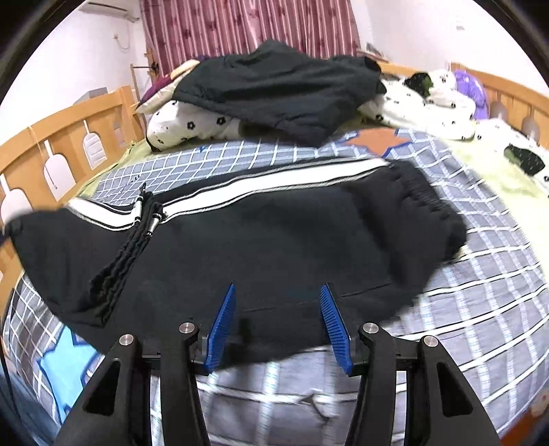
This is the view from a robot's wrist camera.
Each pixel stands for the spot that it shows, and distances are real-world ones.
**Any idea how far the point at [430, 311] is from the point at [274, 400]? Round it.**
Estimated: 14 cm.

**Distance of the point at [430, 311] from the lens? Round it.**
Its depth is about 14 cm.

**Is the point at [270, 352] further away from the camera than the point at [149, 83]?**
No.

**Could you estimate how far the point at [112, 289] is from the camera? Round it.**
18 cm, roughly.

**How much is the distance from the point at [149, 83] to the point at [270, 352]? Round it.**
Estimated: 282 cm.

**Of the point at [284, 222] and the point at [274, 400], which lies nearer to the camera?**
The closer one is the point at [274, 400].

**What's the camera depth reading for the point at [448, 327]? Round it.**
It's roughly 12 cm from the lens.

